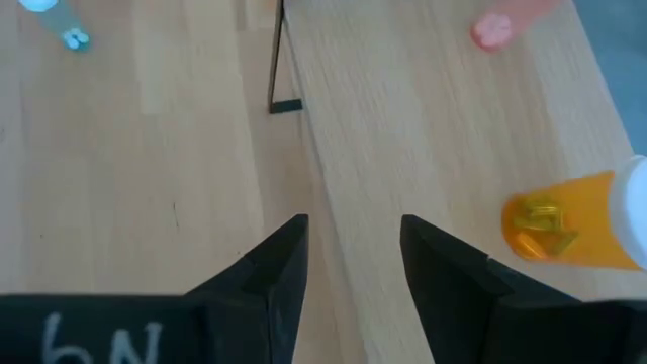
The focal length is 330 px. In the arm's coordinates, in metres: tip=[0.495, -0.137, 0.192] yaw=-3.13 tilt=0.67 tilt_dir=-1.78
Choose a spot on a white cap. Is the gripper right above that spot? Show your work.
White cap: pixel (628, 198)
Going straight down, the gripper lands at: (294, 263)
Error right in the image: about 0.098 m
Error up in the image: about 0.014 m
Image right, in the arm's axes = (cos(yaw), sin(yaw)) = (cos(-3.13), sin(-3.13)) = (-1.000, -0.012)
Image up, in the arm's axes = (-sin(yaw), cos(yaw)) = (0.012, -1.000)
Move = error right * image right + error up * image up = 0.098 * (-1.000, -0.012) + 0.014 * (0.012, -1.000) = (-0.098, -0.015) m
New position = tip + move = (0.495, -0.137) + (-0.098, -0.015) = (0.397, -0.152) m
Length of the move = sqrt((-0.098)^2 + (-0.015)^2) = 0.099 m
Lined up (within 0.02 m)? 0.099 >= 0.02, so no
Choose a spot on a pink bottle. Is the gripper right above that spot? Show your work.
Pink bottle: pixel (511, 16)
Going straight down, the gripper lands at: (294, 263)
Error right in the image: about 0.099 m
Error up in the image: about 0.125 m
Image right, in the arm's axes = (cos(yaw), sin(yaw)) = (cos(-3.13), sin(-3.13)) = (-1.000, -0.012)
Image up, in the arm's axes = (-sin(yaw), cos(yaw)) = (0.012, -1.000)
Move = error right * image right + error up * image up = 0.099 * (-1.000, -0.012) + 0.125 * (0.012, -1.000) = (-0.098, -0.126) m
New position = tip + move = (0.495, -0.137) + (-0.098, -0.126) = (0.397, -0.263) m
Length of the move = sqrt((-0.098)^2 + (-0.126)^2) = 0.160 m
Lined up (within 0.02 m)? 0.160 >= 0.02, so no
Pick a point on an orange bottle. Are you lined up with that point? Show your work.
Orange bottle: pixel (576, 221)
Going straight down, the gripper lands at: (294, 263)
Error right in the image: about 0.104 m
Error up in the image: about 0.010 m
Image right, in the arm's axes = (cos(yaw), sin(yaw)) = (cos(-3.13), sin(-3.13)) = (-1.000, -0.012)
Image up, in the arm's axes = (-sin(yaw), cos(yaw)) = (0.012, -1.000)
Move = error right * image right + error up * image up = 0.104 * (-1.000, -0.012) + 0.010 * (0.012, -1.000) = (-0.104, -0.011) m
New position = tip + move = (0.495, -0.137) + (-0.104, -0.011) = (0.391, -0.148) m
Length of the move = sqrt((-0.104)^2 + (-0.011)^2) = 0.105 m
Lined up (within 0.02 m)? 0.105 >= 0.02, so no
